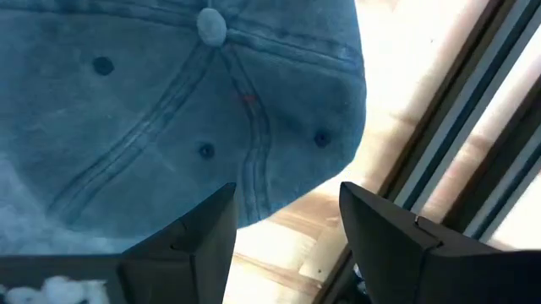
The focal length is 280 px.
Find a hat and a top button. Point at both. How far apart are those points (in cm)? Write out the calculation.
Hat: pixel (173, 97), depth ≈ 14.1 cm
Top button: pixel (211, 21), depth ≈ 13.2 cm
Gap in the image plane ≈ 4.1 cm
Depth gap = 14.1 − 13.2 = 0.9 cm
Straight-line distance = √(gap in the image plane² + depth gap²) = √(4.1² + 0.9²) = 4.2 cm
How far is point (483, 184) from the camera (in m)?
0.181
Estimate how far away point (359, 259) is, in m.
0.090
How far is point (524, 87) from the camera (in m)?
0.166
